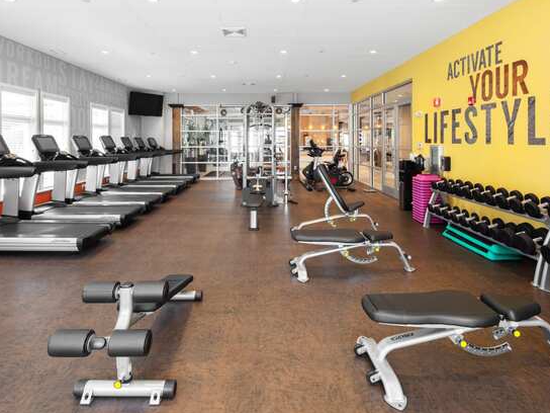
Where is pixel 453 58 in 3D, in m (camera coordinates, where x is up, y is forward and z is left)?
(2.12, 6.46, -2.55)

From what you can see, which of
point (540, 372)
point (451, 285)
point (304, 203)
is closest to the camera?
point (540, 372)

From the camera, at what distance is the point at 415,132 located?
8.02 meters

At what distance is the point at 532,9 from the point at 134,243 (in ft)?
16.3

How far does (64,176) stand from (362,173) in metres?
8.54

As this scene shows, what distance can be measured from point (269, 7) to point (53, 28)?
319 cm

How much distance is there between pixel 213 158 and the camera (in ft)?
47.9

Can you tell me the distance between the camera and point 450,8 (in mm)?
5177

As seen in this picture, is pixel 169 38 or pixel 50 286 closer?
pixel 50 286

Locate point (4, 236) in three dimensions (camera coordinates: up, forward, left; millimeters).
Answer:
(-316, 4668, 2868)

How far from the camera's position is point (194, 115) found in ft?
47.0

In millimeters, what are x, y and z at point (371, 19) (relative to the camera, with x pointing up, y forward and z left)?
(2347, 5653, -1213)

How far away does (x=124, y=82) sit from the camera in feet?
38.0

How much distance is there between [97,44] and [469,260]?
247 inches

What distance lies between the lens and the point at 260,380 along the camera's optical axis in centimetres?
221

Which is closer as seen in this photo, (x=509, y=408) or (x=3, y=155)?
(x=509, y=408)

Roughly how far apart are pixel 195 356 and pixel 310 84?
10.4 meters

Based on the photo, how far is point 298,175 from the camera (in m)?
14.4

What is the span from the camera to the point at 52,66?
8180 millimetres

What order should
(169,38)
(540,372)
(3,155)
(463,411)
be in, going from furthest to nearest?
(169,38)
(3,155)
(540,372)
(463,411)

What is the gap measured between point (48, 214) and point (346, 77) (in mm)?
7364

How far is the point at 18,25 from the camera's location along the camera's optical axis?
19.6 feet

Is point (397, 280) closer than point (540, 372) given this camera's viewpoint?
No
